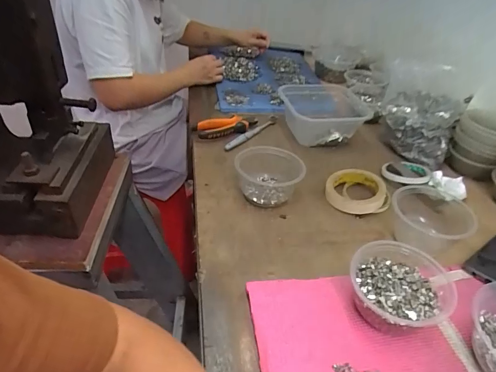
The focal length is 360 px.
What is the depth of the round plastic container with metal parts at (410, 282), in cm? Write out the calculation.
Edge pixels: (351, 287), (456, 287)
Physical size ≈ 12.6 cm
Apparent size = 456 - 351 = 105 px
Distance = focal length × physical size / apparent size = 360 × 12.6 / 105 = 43.2 cm
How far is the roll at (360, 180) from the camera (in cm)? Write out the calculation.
Edge pixels: (324, 193), (388, 193)
Physical size ≈ 11.1 cm
Apparent size = 388 - 324 = 64 px
Distance = focal length × physical size / apparent size = 360 × 11.1 / 64 = 62.4 cm
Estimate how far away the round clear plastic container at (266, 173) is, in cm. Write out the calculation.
Edge pixels: (235, 169), (306, 169)
Physical size ≈ 12.1 cm
Apparent size = 306 - 235 = 71 px
Distance = focal length × physical size / apparent size = 360 × 12.1 / 71 = 61.4 cm
